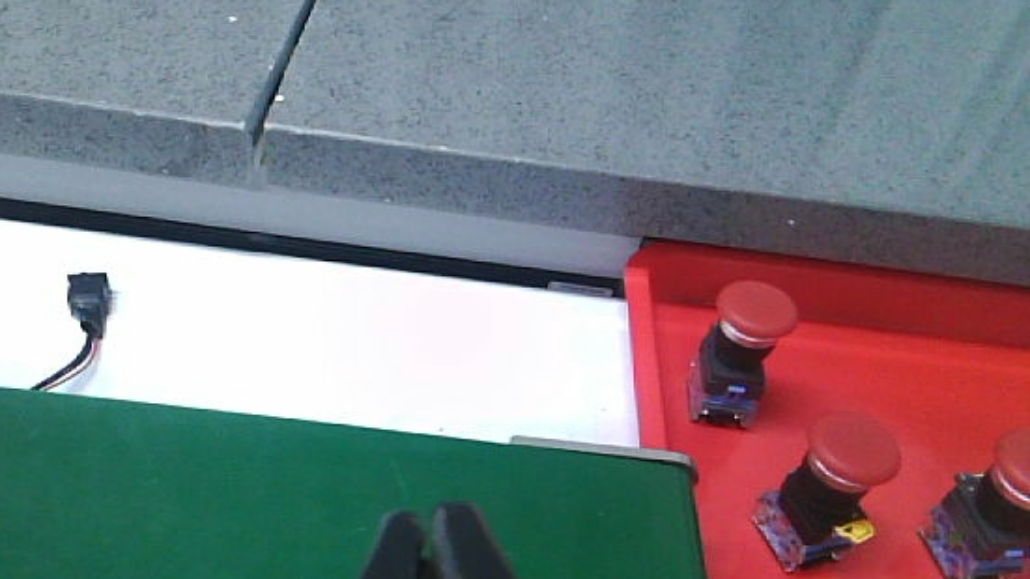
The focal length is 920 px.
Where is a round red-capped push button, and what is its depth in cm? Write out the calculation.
Position in the image: (853, 449)
Endpoints: (810, 452), (900, 452)
Span in pixels = 900 - 810 = 90 px
Actual span ~ 3.6 cm
Distance from the camera = focal length * actual span / span in pixels = 920 * 3.6 / 90 = 36.8 cm
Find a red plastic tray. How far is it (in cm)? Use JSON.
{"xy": [924, 352], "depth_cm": 53.9}
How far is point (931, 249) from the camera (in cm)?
49.4
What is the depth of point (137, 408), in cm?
37.9
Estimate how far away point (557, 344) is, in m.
0.524
